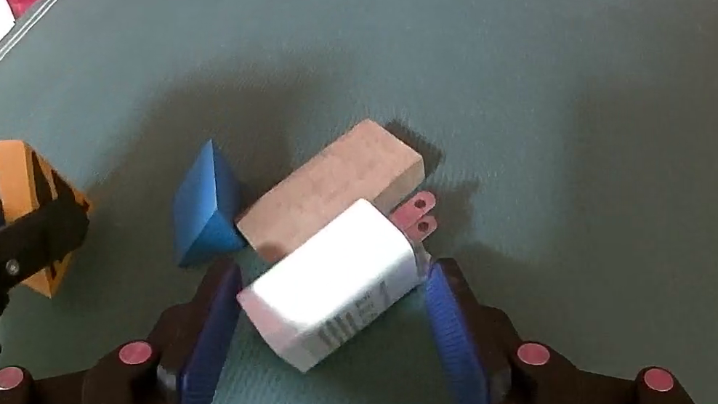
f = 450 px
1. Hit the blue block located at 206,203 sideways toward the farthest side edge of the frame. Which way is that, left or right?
right
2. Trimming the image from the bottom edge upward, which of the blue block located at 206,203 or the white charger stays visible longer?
the blue block
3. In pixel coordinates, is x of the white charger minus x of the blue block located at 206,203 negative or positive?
positive
